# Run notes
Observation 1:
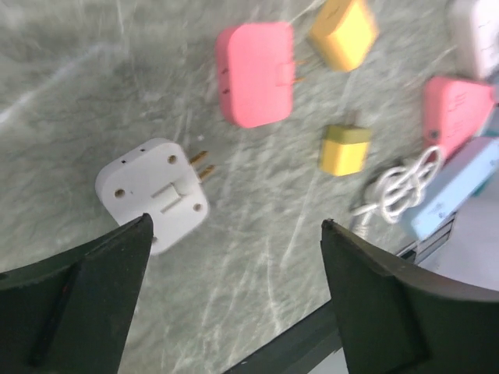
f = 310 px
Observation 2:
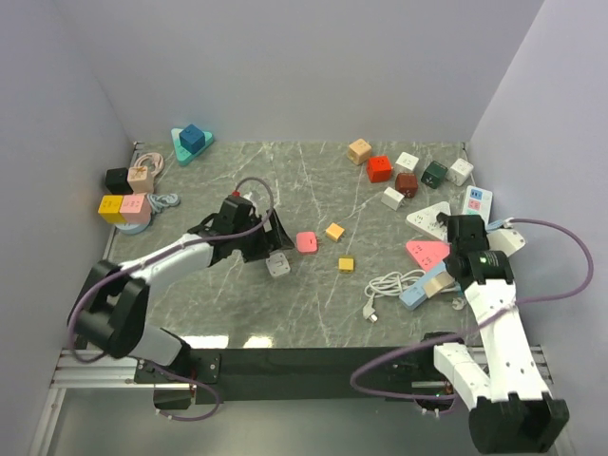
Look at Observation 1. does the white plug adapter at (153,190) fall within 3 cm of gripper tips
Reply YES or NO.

NO.

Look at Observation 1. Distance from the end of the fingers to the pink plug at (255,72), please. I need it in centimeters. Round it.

The pink plug at (255,72) is located 11 cm from the end effector's fingertips.

